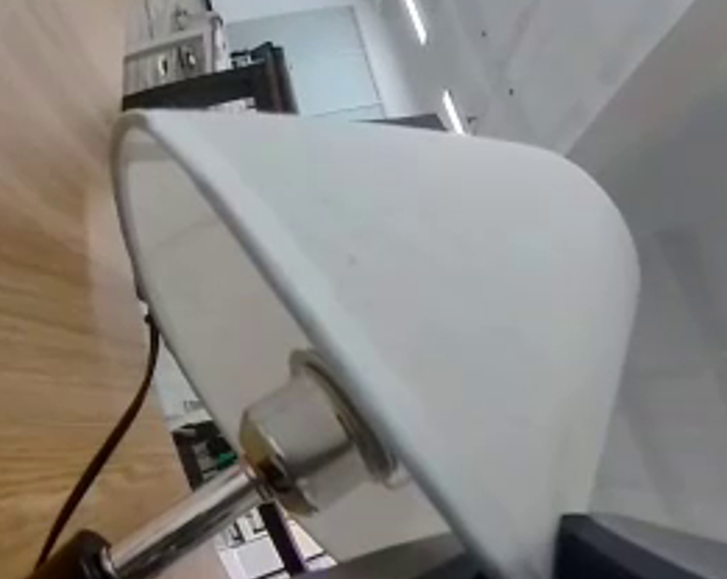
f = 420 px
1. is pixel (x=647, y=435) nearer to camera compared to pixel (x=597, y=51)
No
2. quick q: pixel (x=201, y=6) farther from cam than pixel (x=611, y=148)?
Yes
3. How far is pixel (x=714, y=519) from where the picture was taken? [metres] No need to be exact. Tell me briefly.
2.8 metres, roughly.
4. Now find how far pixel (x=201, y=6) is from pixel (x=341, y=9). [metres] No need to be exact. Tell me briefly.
About 2.0 metres.
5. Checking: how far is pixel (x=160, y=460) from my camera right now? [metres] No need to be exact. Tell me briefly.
0.5 metres from the camera.
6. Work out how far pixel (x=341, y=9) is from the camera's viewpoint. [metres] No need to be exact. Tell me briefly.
The camera is 6.0 metres from pixel (x=341, y=9).
